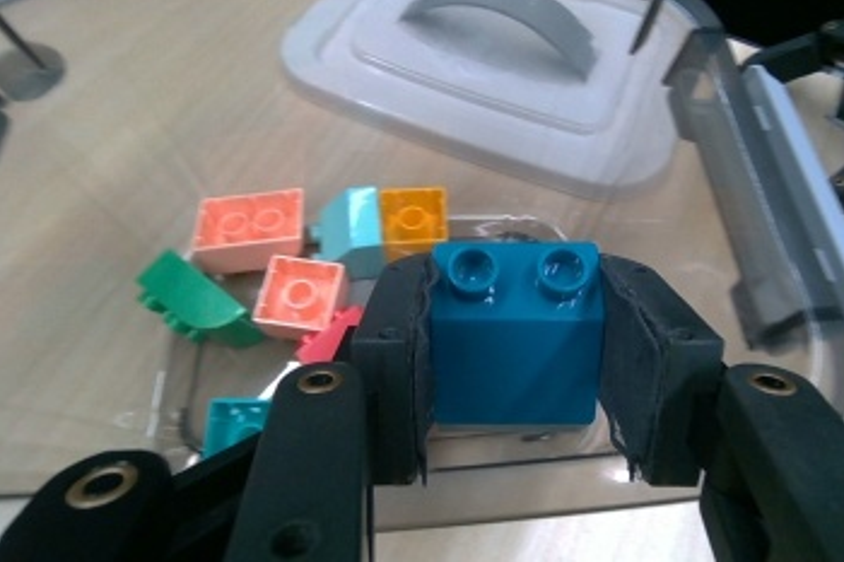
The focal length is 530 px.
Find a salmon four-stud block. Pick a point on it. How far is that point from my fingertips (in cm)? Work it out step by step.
Where the fingertips would meet: pixel (514, 307), depth ≈ 11.4 cm
Salmon four-stud block: pixel (249, 232), depth ≈ 24.1 cm
Forward = object depth - fingertip depth = 24.1 - 11.4 = 12.7 cm
Right of the fingertips ≈ -11.1 cm
Down from the fingertips ≈ -2.6 cm
Straight-line distance = √(forward² + right² + down²) = √(12.7² + (-11.1)² + (-2.6)²) = 17.1 cm
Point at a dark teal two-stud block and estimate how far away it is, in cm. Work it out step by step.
Pixel: (514, 334)
Opposite edges: (517, 242), (517, 428)
Size in the image = 428 - 242 = 186 px
Real size ≈ 3.7 cm
Depth = focal length × real size / size in the image = 530 × 3.7 / 186 = 10.5 cm
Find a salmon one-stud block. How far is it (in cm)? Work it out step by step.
Pixel: (302, 300)
Opposite edges: (295, 339), (307, 258)
Size in the image = √((307 - 295)² + (339 - 258)²) = 82 px
Real size ≈ 3.5 cm
Depth = focal length × real size / size in the image = 530 × 3.5 / 82 = 22.6 cm
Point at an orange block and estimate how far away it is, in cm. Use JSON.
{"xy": [413, 218], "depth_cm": 25.0}
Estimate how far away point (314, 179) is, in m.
0.286
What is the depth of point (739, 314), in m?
0.145
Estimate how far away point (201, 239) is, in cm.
23.6
